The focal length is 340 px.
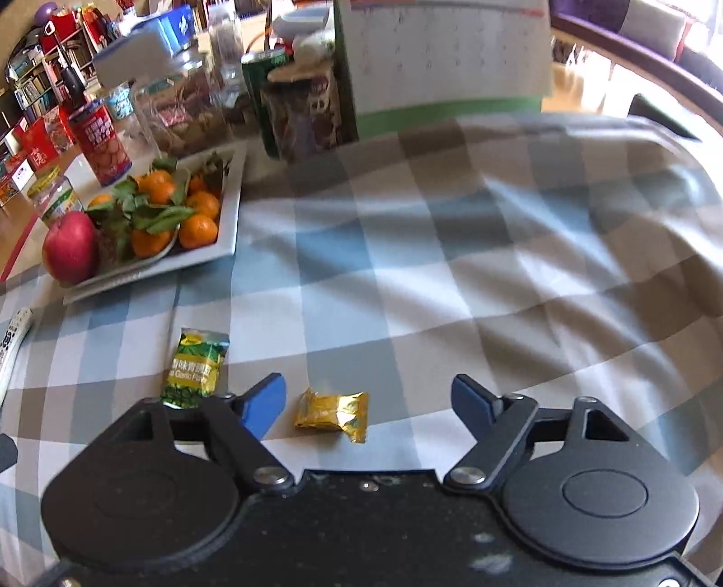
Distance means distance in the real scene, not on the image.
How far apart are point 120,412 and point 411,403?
0.242 m

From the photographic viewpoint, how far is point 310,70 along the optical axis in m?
0.266

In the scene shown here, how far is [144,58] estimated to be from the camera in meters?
0.237

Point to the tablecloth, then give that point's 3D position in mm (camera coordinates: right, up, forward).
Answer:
[520, 271], at (126, 22, 265)

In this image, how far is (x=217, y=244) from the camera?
0.946 feet

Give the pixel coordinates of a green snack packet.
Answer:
(195,368)

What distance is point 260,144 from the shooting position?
42.1 centimetres

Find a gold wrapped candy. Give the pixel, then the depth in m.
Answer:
[332,413], 0.200 m

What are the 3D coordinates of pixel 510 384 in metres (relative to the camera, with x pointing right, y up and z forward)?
(0.098, -0.061, 0.216)

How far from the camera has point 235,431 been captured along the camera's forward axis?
0.228 feet

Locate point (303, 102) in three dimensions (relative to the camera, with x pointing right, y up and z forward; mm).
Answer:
(-63, 184, 277)

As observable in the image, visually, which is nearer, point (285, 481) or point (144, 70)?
point (285, 481)

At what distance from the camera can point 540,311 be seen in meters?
0.244

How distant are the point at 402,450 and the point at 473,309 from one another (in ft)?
0.391

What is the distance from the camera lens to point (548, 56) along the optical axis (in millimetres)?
283

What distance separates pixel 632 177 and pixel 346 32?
33.7 centimetres

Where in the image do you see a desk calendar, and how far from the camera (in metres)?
(448, 59), 0.274 metres

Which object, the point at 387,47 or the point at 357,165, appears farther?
the point at 357,165

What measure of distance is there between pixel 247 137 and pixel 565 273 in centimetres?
45.1

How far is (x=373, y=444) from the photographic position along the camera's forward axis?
0.663 ft

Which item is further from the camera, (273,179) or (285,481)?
(273,179)
